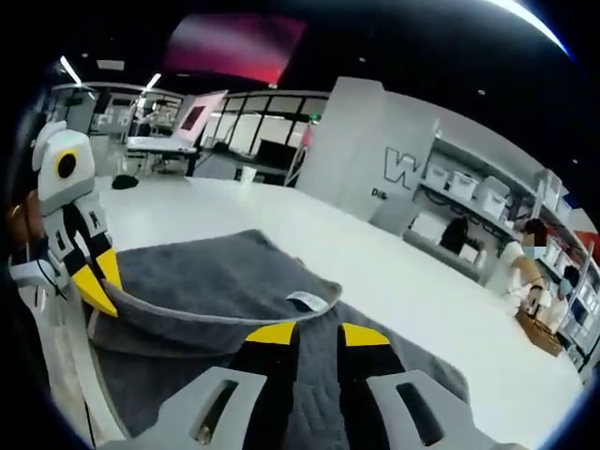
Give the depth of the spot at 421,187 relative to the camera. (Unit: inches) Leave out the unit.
91.8
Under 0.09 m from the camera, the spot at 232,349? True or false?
false
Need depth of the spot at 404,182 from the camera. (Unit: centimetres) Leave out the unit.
248.1
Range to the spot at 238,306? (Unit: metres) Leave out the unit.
0.212
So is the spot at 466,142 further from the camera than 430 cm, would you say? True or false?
false
